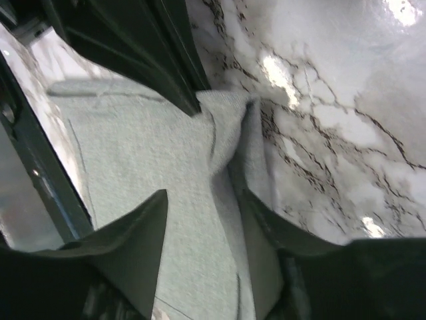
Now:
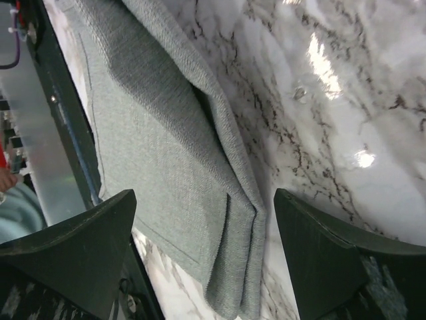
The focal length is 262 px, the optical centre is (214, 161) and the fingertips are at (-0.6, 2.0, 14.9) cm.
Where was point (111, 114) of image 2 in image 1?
[109, 196]
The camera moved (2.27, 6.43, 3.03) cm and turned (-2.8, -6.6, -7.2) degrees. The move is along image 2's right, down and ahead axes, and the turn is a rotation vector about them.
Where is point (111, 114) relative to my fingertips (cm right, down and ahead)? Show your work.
In image 1: (109, 196)
Lens distortion: small
Corrected for the turn = (109, 196) rotated by (2.8, 6.6, 7.2) degrees = (140, 171)
Parallax in y = 171 - 114 = 57 px
Pixels from centre = 171 - 161 = 10 px
Depth = (focal length * move down - pixels from centre * move ahead) / parallax = (262 * 6.43 - 10 * 3.03) / 57 = (1684.66 - 30.3) / 57 = 1654.36 / 57 = 29.0 cm
Right of the camera = (x - centre x) * depth / focal length = (111 - 214) * 29.0 / 262 = -11.4 cm
Down from the camera = (y - centre y) * depth / focal length = (114 - 161) * 29.0 / 262 = -5.2 cm
From the fingertips = (right, down, depth) - fingertips = (-11.4, -5.2, 29.0) - (-0.6, 2.0, 14.9) = (-10.8, -7.2, 14.1) cm
If I closed now, would that point be between the fingertips? no
